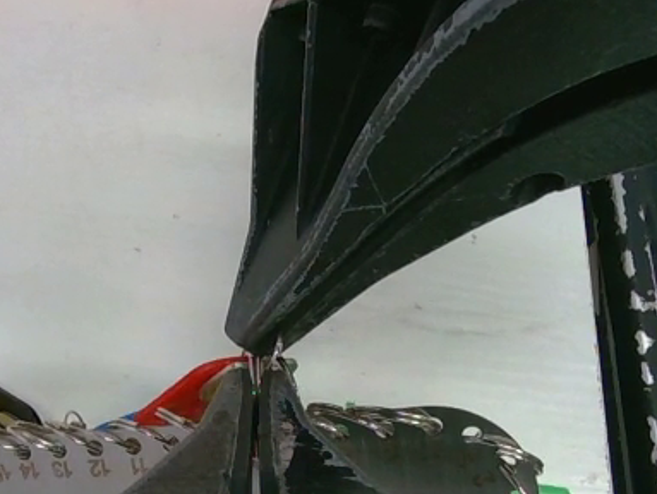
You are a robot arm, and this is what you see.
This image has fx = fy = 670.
1. From the viewpoint of this shot, is the spot at pixel (606,168) under 0.05 m away? Reply YES or NO.
NO
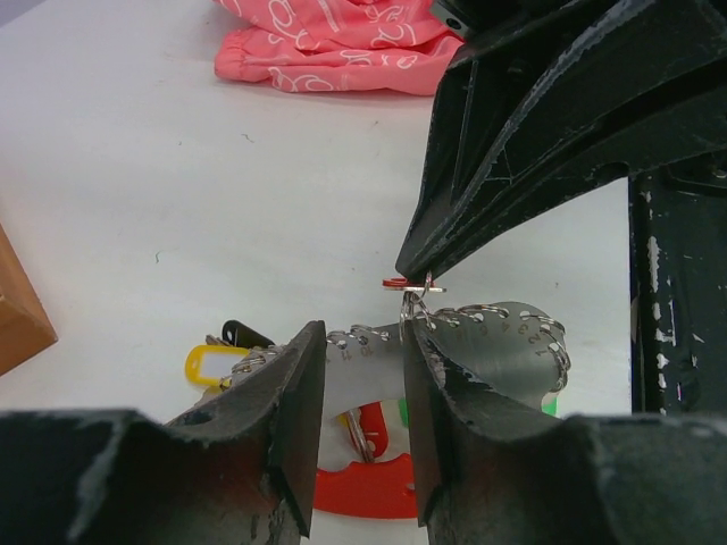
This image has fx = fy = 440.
2. From the viewpoint of this shot, is the spot at pixel (230,309) under 0.1 m away? Reply YES or NO.
NO
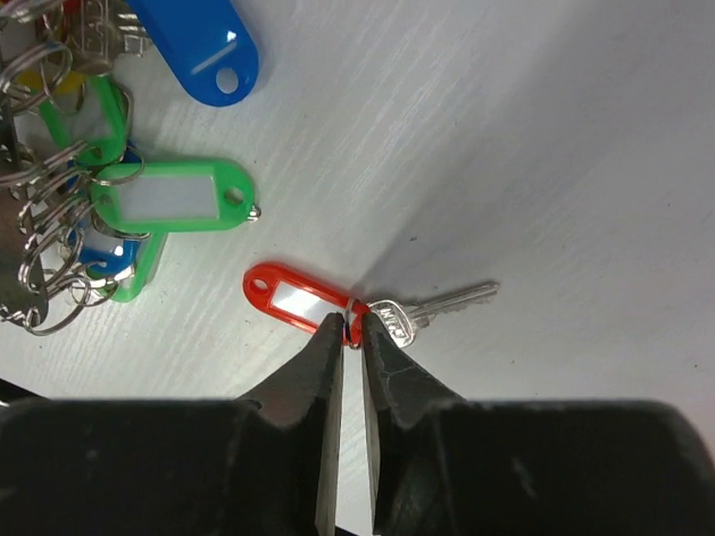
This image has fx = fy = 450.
3. From the viewpoint of this shot, is the spot at pixel (66,164) under 0.2 m away? Reply YES or NO.
YES
